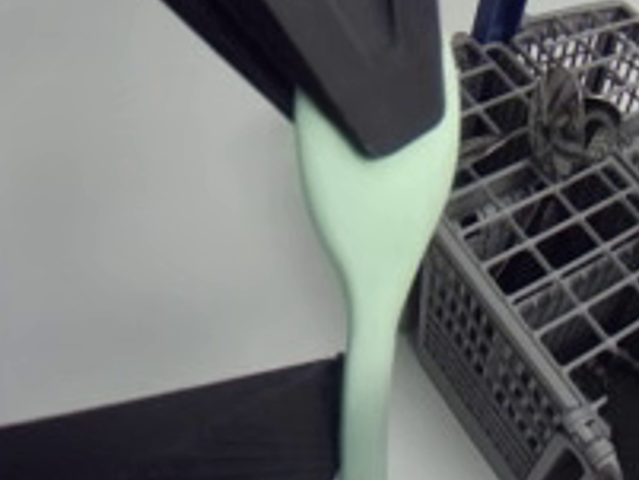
> Need depth of the point at column 93, row 478 from the camera. Report lengths in centimeters.
6.3 centimeters
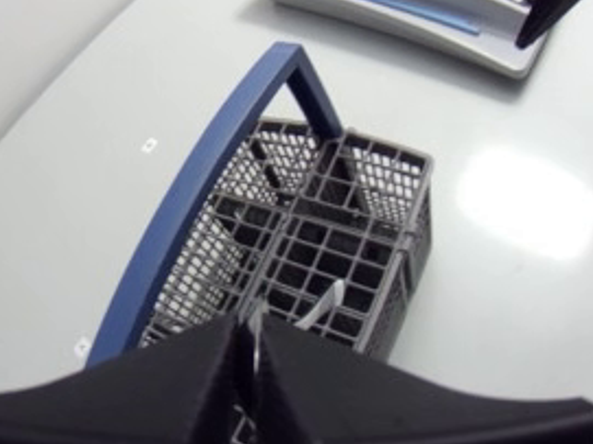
> Need depth of the basket at pixel column 320, row 246 from the camera. Report lengths in centimeters.
28.8 centimeters
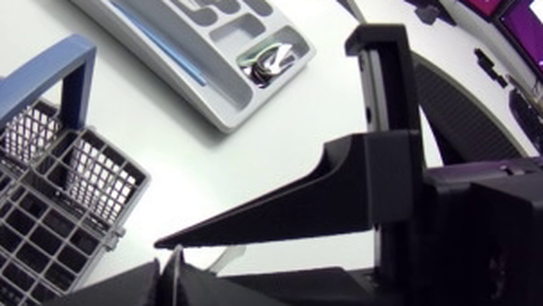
> Need depth of the point at column 252, row 29 from the camera. Report lengths in centimeters.
62.7 centimeters
